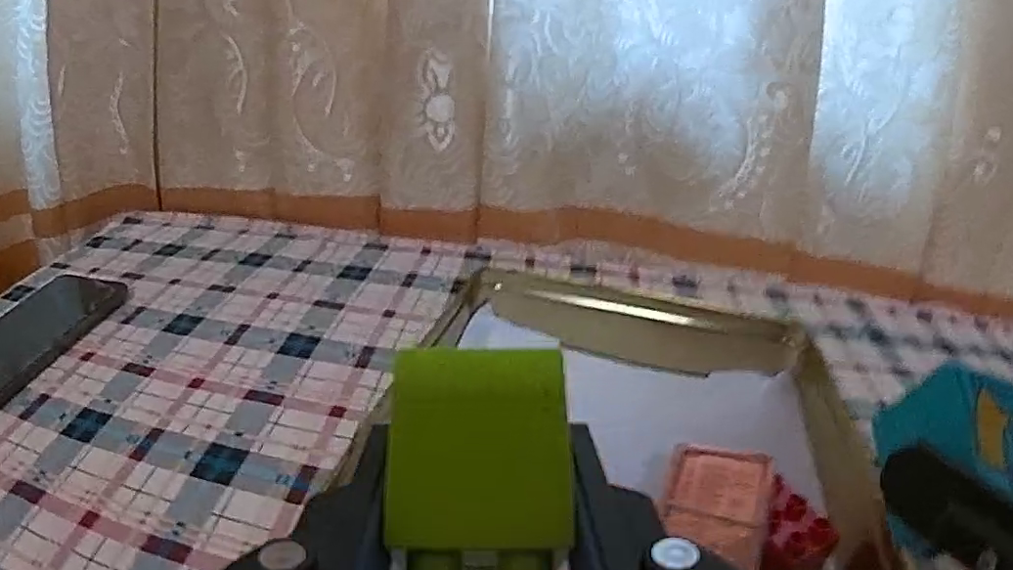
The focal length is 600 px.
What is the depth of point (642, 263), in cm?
49.4
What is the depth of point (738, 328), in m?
0.317
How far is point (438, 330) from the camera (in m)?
0.285
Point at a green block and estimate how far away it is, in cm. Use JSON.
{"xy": [481, 436], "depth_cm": 9.8}
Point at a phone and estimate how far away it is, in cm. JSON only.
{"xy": [8, 353], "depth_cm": 27.8}
